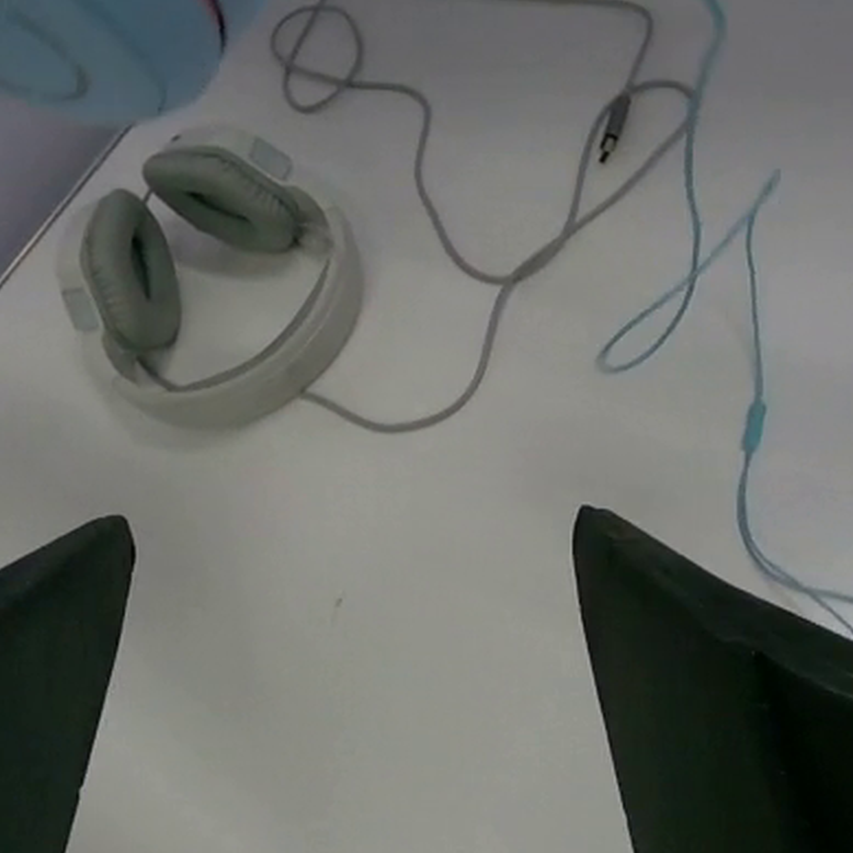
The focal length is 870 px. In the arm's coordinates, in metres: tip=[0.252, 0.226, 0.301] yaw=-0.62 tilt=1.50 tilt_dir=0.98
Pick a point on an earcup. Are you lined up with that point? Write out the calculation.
Earcup: at (126, 259)
Where the gripper would land if it went straight down: (614, 822)
Offset right in the picture ≈ -0.235 m
Offset up in the picture ≈ 0.325 m
Picture right, in the arm's axes = (cos(yaw), sin(yaw)) = (cos(-0.62), sin(-0.62)) = (0.814, -0.581)
Picture up, in the arm's axes = (-sin(yaw), cos(yaw)) = (0.581, 0.814)
Move = offset right × picture right + offset up × picture up = -0.235 × (0.814, -0.581) + 0.325 × (0.581, 0.814) = (-0.002, 0.401) m
Goal = tip + move = (0.252, 0.226) + (-0.002, 0.401) = (0.250, 0.627) m
Distance to move = √((-0.002)² + 0.401²) = 0.401 m
Lined up (within 0.02 m)? 0.401 ≥ 0.02, so no
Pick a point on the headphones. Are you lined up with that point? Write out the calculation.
Headphones: at (224, 178)
Where the gripper would land if it went straight down: (614, 822)
Offset right in the picture ≈ -0.164 m
Offset up in the picture ≈ 0.361 m
Picture right, in the arm's axes = (cos(yaw), sin(yaw)) = (cos(-0.62), sin(-0.62)) = (0.814, -0.581)
Picture up, in the arm's axes = (-sin(yaw), cos(yaw)) = (0.581, 0.814)
Move = offset right × picture right + offset up × picture up = -0.164 × (0.814, -0.581) + 0.361 × (0.581, 0.814) = (0.076, 0.389) m
Goal = tip + move = (0.252, 0.226) + (0.076, 0.389) = (0.328, 0.615) m
Distance to move = √(0.076² + 0.389²) = 0.396 m
Lined up (within 0.02 m)? 0.396 ≥ 0.02, so no
